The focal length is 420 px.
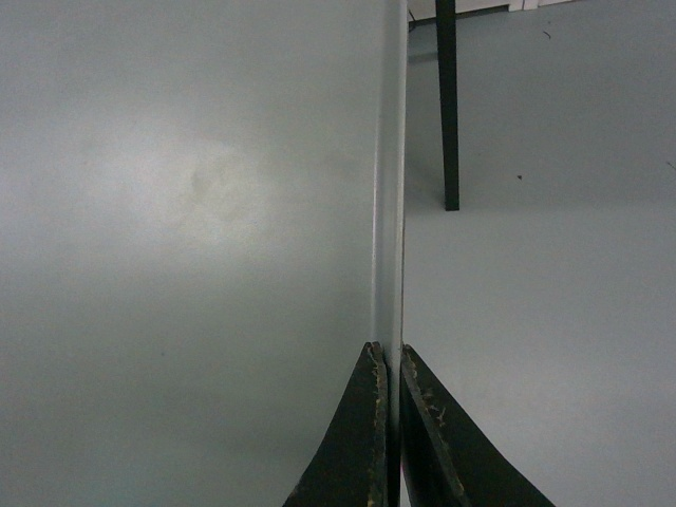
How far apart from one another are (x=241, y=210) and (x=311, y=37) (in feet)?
0.183

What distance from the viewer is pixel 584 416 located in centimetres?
85.5

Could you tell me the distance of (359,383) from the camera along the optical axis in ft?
0.264

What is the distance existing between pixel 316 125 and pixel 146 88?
0.059 meters

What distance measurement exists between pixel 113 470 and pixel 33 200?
0.089 meters

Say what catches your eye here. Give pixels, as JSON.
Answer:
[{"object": "dark table leg", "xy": [447, 106]}]

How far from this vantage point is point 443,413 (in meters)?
0.073

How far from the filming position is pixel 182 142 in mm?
127

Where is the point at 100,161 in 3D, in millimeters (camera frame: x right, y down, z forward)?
(-77, -32, 133)

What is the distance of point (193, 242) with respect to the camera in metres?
0.121

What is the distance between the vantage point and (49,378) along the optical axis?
127mm

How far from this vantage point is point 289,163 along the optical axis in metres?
0.119

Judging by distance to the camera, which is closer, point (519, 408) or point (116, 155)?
point (116, 155)

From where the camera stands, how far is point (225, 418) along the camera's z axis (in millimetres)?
112

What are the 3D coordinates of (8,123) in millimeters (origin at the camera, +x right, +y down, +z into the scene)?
(-116, -48, 145)

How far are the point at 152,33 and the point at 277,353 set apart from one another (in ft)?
0.363
